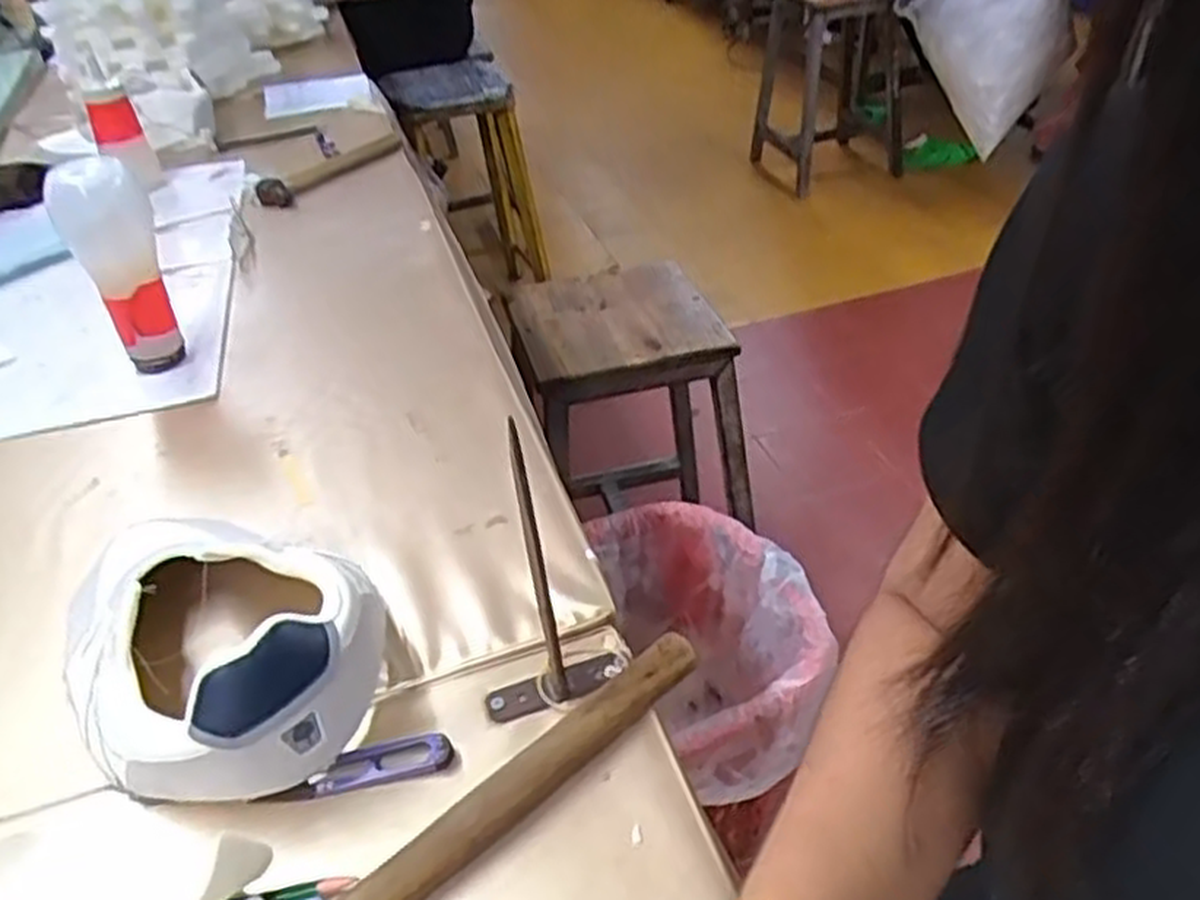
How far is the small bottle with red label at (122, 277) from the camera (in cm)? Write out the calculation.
Edge pixels: (69, 160), (182, 360)
True size ≈ 19.0 cm
Size in pixels = √((182 − 69)² + (360 − 160)²) = 230 px
Focal length ≈ 930 px
Depth = focal length × true size ÷ size in pixels = 930 × 19.0 ÷ 230 = 76.8 cm
